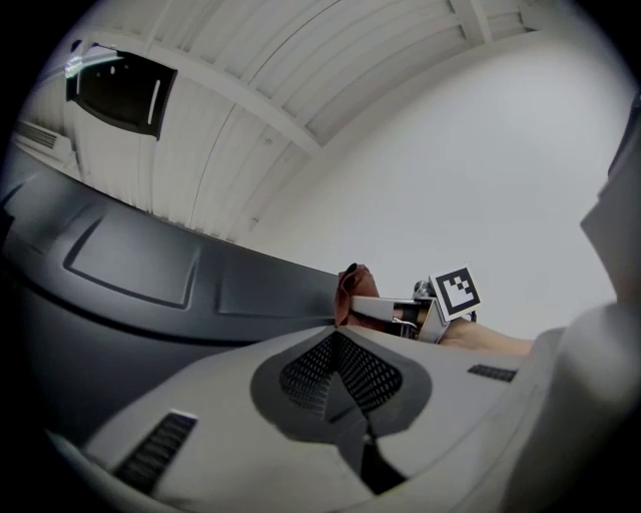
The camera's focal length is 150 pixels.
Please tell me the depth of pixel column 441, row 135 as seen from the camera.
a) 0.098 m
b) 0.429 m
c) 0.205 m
b
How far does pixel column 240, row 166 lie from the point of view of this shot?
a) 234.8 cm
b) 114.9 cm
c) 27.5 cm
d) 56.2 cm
b
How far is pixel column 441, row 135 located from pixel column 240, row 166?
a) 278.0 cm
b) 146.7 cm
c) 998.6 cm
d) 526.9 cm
b
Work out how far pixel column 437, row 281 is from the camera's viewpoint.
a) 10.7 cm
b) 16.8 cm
b
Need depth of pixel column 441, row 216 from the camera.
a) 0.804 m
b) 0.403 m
b
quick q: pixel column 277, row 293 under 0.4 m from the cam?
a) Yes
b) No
a
